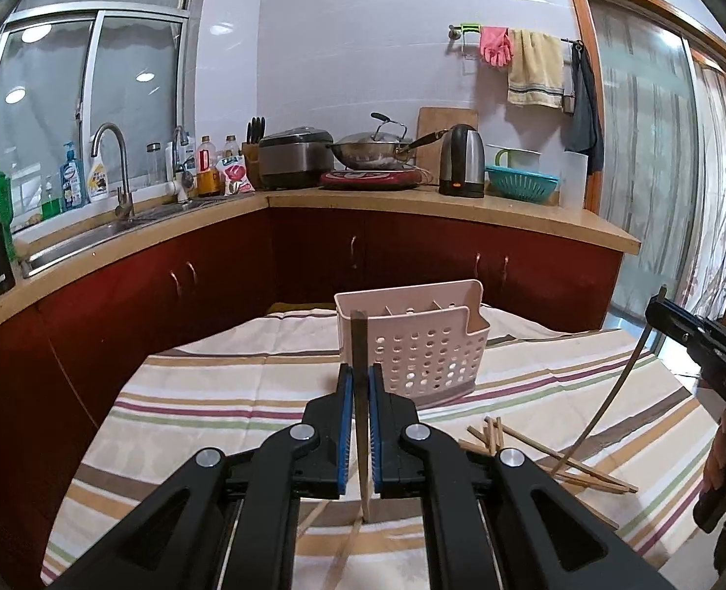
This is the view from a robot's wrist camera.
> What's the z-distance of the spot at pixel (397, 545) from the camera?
~0.201 m.
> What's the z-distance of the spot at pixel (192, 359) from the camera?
~0.446 m.
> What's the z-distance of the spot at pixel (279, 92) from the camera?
~1.339 m.
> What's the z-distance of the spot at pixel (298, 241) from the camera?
~0.966 m.
